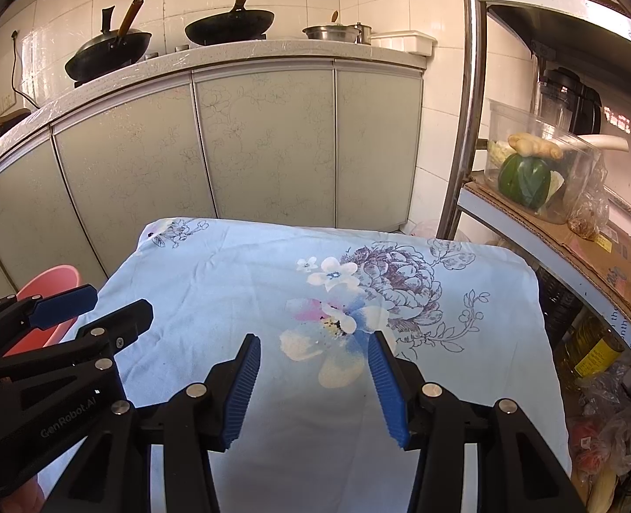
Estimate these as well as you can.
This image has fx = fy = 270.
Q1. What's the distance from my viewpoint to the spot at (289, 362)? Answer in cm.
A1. 20.5 cm from the camera.

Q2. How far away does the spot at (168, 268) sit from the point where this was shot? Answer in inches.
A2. I'd estimate 11.6 in.

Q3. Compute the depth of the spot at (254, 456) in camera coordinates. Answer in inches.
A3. I'd estimate 5.6 in.

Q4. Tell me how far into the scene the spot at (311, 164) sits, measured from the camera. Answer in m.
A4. Somewhere near 0.793 m.

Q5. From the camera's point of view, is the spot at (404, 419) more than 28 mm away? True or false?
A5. true

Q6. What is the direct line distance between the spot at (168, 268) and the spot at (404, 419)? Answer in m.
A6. Looks like 0.310 m.

